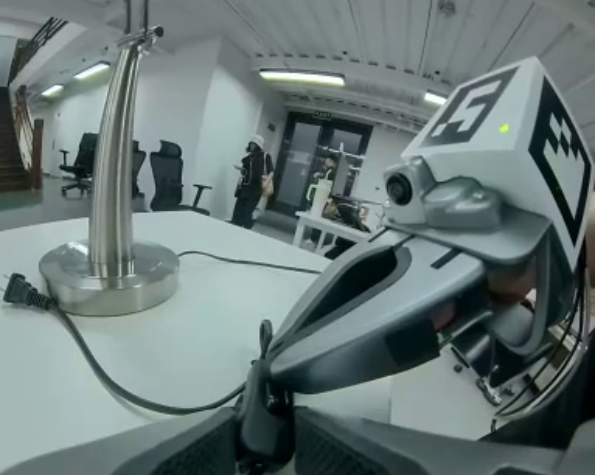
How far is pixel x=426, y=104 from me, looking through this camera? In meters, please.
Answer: I'd estimate 3.530 m.
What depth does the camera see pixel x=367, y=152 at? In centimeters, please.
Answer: It's about 431.6 cm away.
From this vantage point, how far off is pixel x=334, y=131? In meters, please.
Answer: I'd estimate 4.576 m.
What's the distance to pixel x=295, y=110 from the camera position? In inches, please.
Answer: The depth is 187.1 in.
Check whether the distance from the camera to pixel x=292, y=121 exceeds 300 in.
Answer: No
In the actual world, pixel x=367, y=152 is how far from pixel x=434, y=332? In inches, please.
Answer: Roughly 184.4 in.
